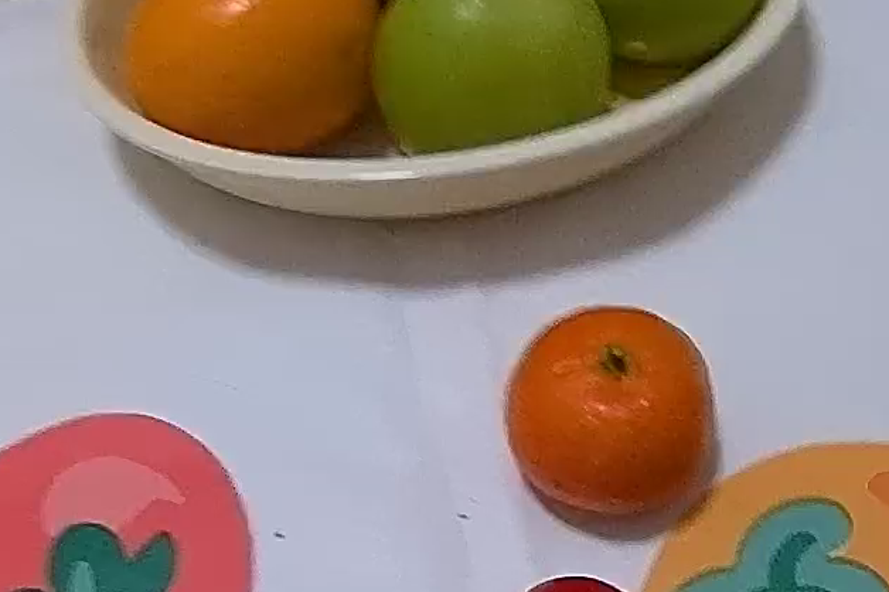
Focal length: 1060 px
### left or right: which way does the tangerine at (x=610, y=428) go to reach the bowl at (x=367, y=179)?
Left.

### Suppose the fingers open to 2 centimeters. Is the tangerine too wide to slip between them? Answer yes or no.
Yes.

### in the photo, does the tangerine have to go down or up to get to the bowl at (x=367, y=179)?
Up.

